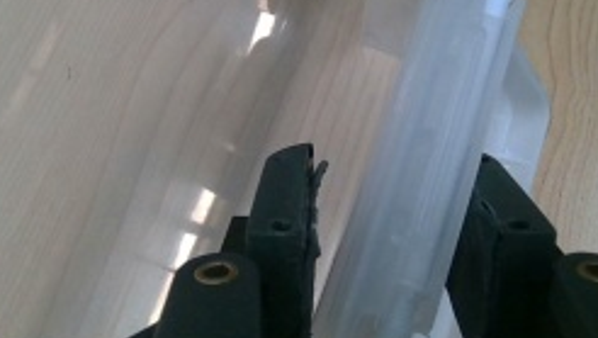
The distance between the lens and pixel (256, 37) is 18.7 cm.
From the lens, pixel (88, 285) is about 16.9 cm away.
Pixel (6, 18) has a depth from the camera of 19.2 cm.
Measured from the camera, pixel (144, 154) is 17.8 cm away.
From the look of it, pixel (341, 181) is 17.4 cm from the camera.
